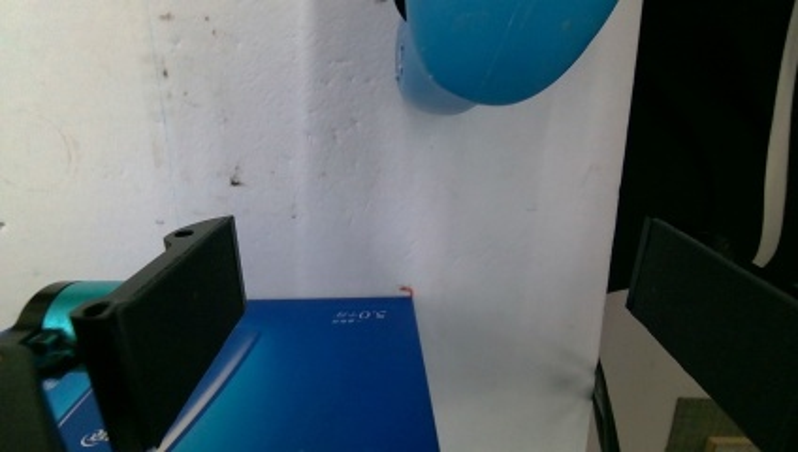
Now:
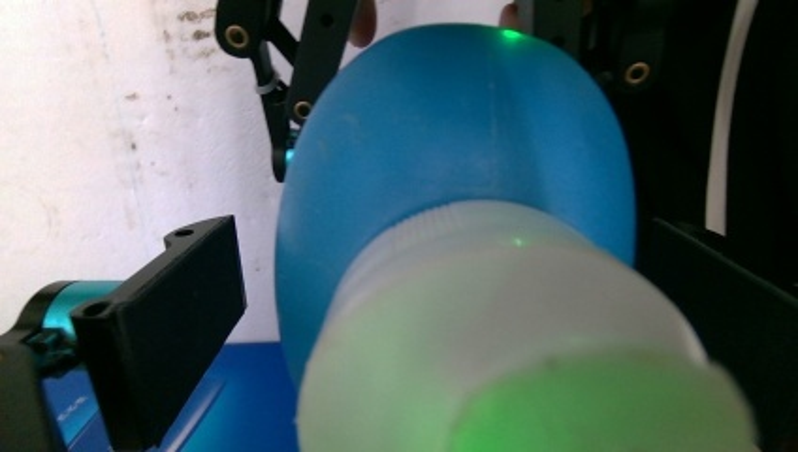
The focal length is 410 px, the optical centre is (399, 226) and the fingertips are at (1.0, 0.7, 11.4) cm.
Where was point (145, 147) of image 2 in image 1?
[178, 75]
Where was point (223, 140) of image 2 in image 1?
[263, 69]
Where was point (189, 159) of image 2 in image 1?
[225, 89]
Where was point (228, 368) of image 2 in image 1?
[261, 322]
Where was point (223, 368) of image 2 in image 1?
[255, 322]
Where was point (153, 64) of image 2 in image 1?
out of view
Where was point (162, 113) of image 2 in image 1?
[199, 37]
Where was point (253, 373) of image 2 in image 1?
[289, 327]
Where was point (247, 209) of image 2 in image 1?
[286, 148]
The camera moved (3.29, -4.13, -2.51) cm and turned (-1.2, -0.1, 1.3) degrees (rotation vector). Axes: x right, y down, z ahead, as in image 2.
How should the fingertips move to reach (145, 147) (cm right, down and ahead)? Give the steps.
Match in image 1: (178, 75)
Lens distortion: small
With the camera's turn undone = (178, 75) rotated by (1.2, 0.1, -1.3) degrees = (174, 70)
Disparity in y = 70 − 147 = -77 px
Pixels from centre = 70 − 226 = -156 px
Depth = (focal length × move down − pixels from centre × move ahead) ÷ disparity = (410 × (-4.13) − (-156) × (-2.51)) ÷ (-77) = (-1693.3 − 391.56) ÷ (-77) = -2084.86 ÷ (-77) = 27.1 cm
Right of the camera ≈ -17.0 cm
Down from the camera ≈ -5.2 cm
Offset = (right, down, depth) − fingertips = (-17.0, -5.2, 27.1) − (1.0, 0.7, 11.4) = (-18.0, -5.9, 15.7) cm
If I closed now, would that point be between the fingertips? no
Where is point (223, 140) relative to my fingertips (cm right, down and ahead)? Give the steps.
Match in image 1: (263, 69)
Lens distortion: small
With the camera's turn undone = (263, 69) rotated by (1.2, 0.1, -1.3) degrees = (259, 62)
Disparity in y = 62 − 140 = -78 px
Pixels from centre = 62 − 226 = -164 px
Depth = (focal length × move down − pixels from centre × move ahead) ÷ disparity = (410 × (-4.13) − (-164) × (-2.51)) ÷ (-78) = (-1693.3 − 411.64) ÷ (-78) = -2104.94 ÷ (-78) = 27.0 cm
Right of the camera = (x − centre x) × depth ÷ focal length = (223 − 399) × 27.0 ÷ 410 = -11.6 cm
Down from the camera = (y − centre y) × depth ÷ focal length = (140 − 226) × 27.0 ÷ 410 = -5.7 cm
Offset = (right, down, depth) − fingertips = (-11.6, -5.7, 27.0) − (1.0, 0.7, 11.4) = (-12.6, -6.4, 15.6) cm
If I closed now, would that point be between the fingertips? no
